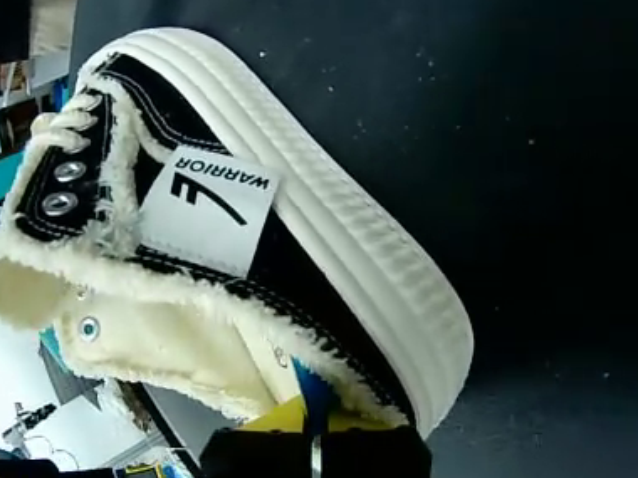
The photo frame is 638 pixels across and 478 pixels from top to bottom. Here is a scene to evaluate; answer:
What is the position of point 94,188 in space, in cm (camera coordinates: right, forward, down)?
(-6.4, 8.5, -1.5)

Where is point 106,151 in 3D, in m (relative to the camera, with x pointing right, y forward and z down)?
(-0.069, 0.098, -0.029)

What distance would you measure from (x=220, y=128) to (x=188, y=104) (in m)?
0.019

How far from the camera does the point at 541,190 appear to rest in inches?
3.04

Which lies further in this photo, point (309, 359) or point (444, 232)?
point (444, 232)

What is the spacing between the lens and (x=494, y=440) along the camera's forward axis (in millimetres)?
108

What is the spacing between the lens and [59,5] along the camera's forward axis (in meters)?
0.594

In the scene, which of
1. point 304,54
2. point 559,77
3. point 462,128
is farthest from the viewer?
point 304,54

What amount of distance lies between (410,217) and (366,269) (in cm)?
2.8

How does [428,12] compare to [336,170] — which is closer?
[428,12]

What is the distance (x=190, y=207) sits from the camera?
3.42 inches

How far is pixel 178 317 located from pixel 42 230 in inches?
3.04

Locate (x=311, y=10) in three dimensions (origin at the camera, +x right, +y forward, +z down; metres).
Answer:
(-0.002, 0.104, -0.079)

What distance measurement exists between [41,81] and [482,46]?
1.398m

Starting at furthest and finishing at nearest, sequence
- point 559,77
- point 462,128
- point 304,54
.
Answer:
point 304,54 → point 462,128 → point 559,77

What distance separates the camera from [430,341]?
0.088 metres

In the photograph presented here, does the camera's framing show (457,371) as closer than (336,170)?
Yes

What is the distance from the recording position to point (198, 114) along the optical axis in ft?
0.364

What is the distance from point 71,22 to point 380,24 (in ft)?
3.511

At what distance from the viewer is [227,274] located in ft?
0.255

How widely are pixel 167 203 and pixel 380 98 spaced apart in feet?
0.226

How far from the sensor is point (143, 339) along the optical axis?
13.4cm

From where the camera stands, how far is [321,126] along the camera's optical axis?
0.120 metres
